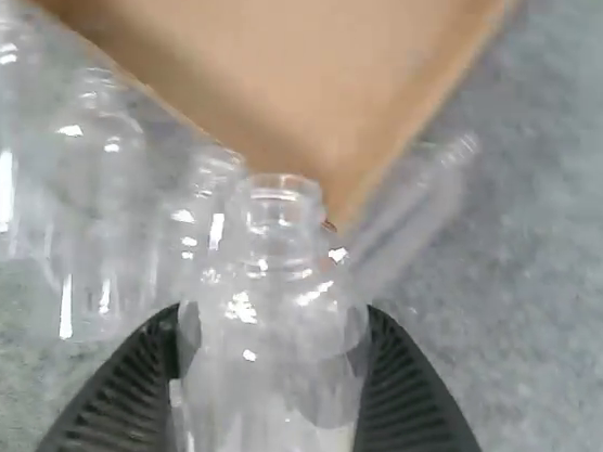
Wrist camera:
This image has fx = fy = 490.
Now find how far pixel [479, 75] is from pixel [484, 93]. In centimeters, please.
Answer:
0.9 centimeters
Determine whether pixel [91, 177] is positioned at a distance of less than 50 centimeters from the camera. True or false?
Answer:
true
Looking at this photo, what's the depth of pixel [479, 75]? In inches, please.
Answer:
9.9 inches
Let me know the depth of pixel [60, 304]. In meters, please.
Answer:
0.232 meters
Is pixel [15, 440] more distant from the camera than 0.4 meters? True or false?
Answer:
false
